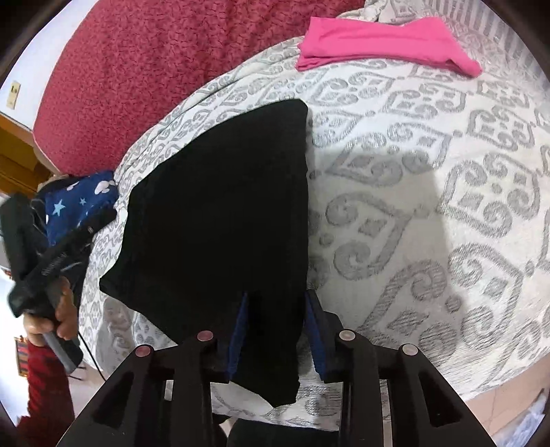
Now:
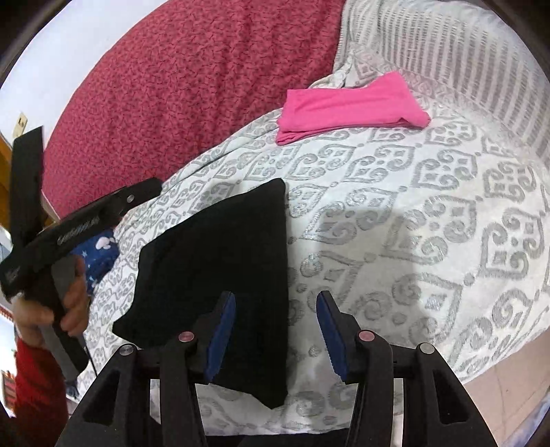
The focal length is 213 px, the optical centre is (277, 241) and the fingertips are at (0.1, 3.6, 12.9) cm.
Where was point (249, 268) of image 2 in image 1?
[257, 207]
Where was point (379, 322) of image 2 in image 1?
[430, 304]
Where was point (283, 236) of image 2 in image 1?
[302, 170]
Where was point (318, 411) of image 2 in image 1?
[332, 411]
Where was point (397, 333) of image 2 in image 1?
[448, 324]
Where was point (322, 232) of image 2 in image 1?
[356, 167]
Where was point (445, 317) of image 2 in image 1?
[502, 311]
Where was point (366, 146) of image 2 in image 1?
[407, 80]
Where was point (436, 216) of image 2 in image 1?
[498, 177]
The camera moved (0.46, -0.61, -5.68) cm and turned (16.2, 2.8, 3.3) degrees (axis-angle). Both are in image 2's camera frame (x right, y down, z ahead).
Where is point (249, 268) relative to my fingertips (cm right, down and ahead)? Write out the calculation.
Match in image 1: (257, 207)
Lens distortion: small
Without the rotation = (257, 207) rotated by (-16.2, -2.8, -3.3) degrees = (246, 269)
Shift in x = 246 − 249 = -3 px, too small to triangulate
Depth ≈ 22.2 cm
Right of the camera = (x − centre x) × depth ÷ focal length = (249 − 277) × 22.2 ÷ 213 = -2.9 cm
Down from the camera = (y − centre y) × depth ÷ focal length = (268 − 241) × 22.2 ÷ 213 = 2.8 cm
Offset = (right, down, depth) − fingertips = (-2.9, 2.8, 22.2) − (0.1, 3.6, 12.9) = (-3.0, -0.8, 9.3) cm
Between the fingers? no
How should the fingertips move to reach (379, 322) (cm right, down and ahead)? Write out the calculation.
Match in image 1: (430, 304)
Lens distortion: too large to triangulate
Depth ≈ 14.0 cm
Right of the camera ≈ 7.8 cm
Down from the camera ≈ 6.1 cm
Offset = (right, down, depth) − fingertips = (7.8, 6.1, 14.0) − (0.1, 3.6, 12.9) = (7.7, 2.5, 1.1) cm
Between the fingers? no
